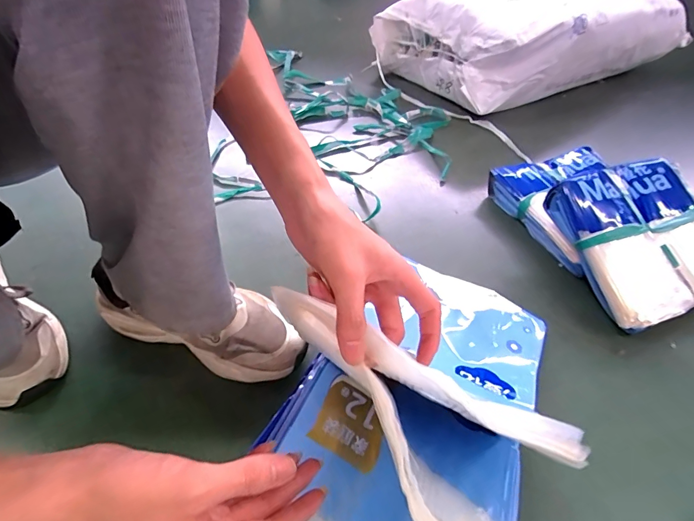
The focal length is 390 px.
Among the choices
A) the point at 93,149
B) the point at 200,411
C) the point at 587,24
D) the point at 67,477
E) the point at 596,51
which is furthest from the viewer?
the point at 596,51

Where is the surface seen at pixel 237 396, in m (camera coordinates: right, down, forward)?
(-0.134, 0.164, 0.476)

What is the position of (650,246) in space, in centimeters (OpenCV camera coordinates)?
(42.2, -2.2, 56.0)

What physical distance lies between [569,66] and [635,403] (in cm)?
73.6

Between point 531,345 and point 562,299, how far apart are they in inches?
5.90

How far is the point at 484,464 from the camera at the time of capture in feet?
1.120

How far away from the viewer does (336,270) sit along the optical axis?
26.4cm

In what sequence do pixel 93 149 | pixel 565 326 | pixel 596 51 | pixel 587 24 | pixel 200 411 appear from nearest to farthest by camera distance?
pixel 93 149 → pixel 200 411 → pixel 565 326 → pixel 587 24 → pixel 596 51

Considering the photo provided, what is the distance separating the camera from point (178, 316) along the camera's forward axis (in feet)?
1.160

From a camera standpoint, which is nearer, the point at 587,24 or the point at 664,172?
the point at 664,172

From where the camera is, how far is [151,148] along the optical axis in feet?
0.745

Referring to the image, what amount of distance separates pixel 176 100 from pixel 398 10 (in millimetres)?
875

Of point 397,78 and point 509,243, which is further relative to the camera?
point 397,78

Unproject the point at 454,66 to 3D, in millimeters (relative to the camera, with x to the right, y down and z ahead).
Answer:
(242, -441, 866)

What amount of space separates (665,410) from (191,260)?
0.550 m

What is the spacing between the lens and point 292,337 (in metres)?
0.460

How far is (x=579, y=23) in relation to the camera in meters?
0.775

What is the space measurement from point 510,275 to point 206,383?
47.3 cm

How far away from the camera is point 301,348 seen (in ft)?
1.496

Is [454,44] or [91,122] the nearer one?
[91,122]

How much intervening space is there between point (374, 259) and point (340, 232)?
0.030 m

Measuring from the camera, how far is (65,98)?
202mm

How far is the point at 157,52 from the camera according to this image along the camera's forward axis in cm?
18.3
